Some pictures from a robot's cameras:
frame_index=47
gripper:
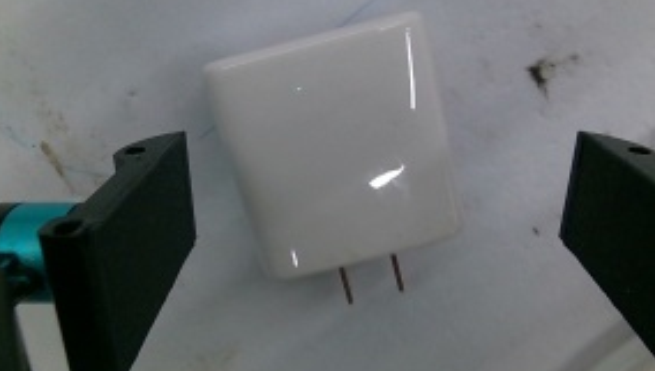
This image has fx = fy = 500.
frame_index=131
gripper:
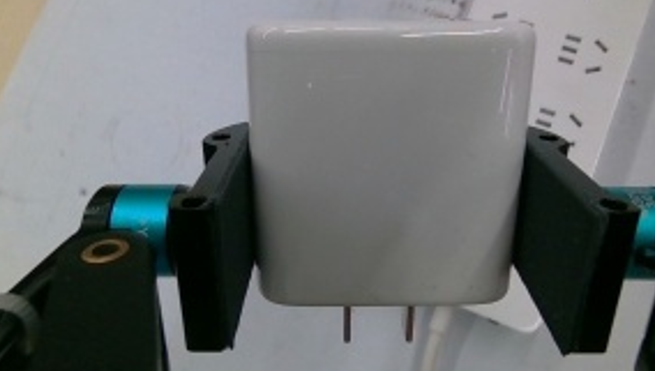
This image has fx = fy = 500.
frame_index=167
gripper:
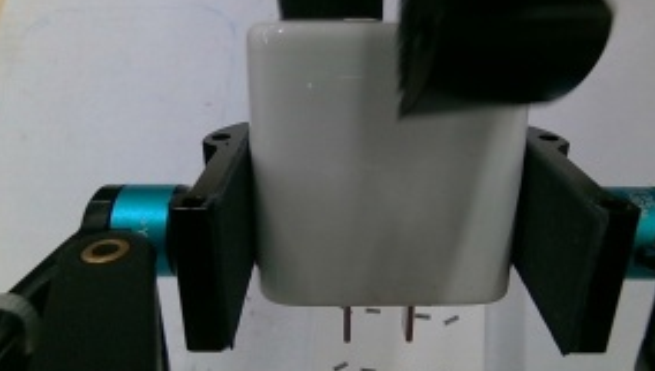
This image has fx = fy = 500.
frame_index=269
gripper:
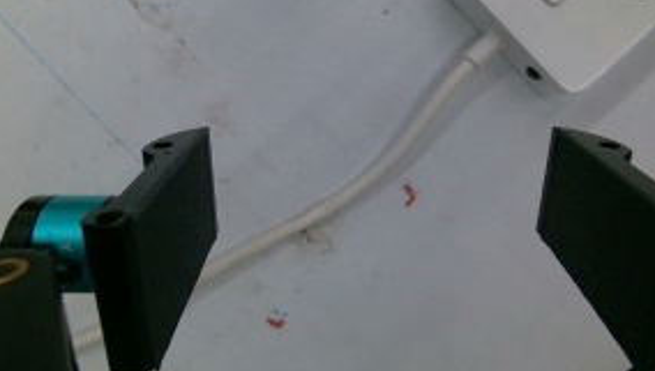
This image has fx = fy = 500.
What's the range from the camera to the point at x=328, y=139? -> Around 25.4 centimeters
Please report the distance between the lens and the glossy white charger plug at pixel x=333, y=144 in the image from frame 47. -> Around 11.9 centimeters
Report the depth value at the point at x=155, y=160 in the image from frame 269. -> Around 9.5 centimeters
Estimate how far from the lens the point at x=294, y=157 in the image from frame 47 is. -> Around 12.0 centimeters
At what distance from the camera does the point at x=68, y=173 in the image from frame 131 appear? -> Around 32.9 centimeters
